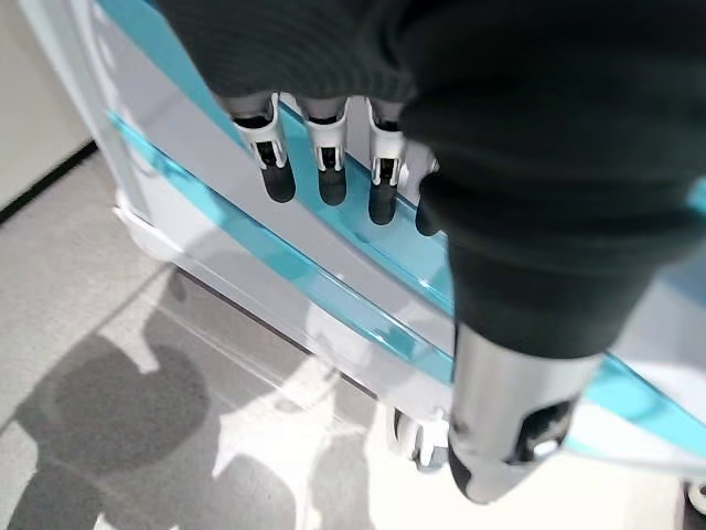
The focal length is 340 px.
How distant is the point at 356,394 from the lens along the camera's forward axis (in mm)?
646

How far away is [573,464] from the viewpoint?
2.572ft

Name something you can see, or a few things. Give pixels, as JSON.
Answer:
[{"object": "blue strip", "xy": [331, 297]}]

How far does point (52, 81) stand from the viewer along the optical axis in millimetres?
484
